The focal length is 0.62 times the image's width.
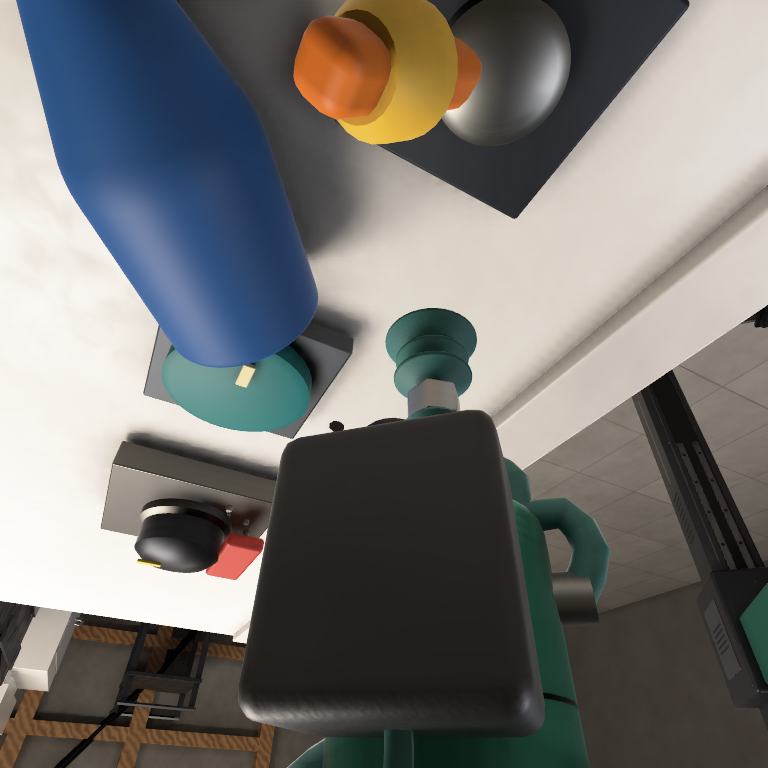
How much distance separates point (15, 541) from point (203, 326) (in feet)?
2.081

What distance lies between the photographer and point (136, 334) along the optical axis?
0.348m

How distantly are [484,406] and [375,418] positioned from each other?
91 millimetres

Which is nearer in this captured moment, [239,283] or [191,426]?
[239,283]

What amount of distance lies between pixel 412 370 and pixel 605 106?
164 mm

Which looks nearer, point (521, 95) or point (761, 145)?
point (521, 95)

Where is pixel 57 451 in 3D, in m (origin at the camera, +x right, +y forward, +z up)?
(-0.315, 0.473, -0.065)

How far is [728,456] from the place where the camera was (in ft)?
7.076

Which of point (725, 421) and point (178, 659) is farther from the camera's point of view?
point (178, 659)

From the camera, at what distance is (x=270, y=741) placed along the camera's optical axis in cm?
319.5

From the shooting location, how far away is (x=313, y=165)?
251 mm

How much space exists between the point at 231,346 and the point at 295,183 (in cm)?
9.5

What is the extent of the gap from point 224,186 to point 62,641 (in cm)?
256.8

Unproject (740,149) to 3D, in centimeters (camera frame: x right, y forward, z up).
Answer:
(17.4, 23.9, 11.4)

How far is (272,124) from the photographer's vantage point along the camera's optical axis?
0.236 meters

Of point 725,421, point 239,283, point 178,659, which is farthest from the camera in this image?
point 178,659

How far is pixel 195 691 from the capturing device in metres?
2.785

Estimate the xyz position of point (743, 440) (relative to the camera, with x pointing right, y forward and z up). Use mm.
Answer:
(1512, 2061, -238)

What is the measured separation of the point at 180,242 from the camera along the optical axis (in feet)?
0.634

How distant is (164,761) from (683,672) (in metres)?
3.340

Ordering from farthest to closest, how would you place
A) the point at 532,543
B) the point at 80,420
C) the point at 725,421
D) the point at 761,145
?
the point at 725,421
the point at 80,420
the point at 761,145
the point at 532,543

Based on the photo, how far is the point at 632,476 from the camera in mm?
2311

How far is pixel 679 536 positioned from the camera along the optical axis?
2.800 metres
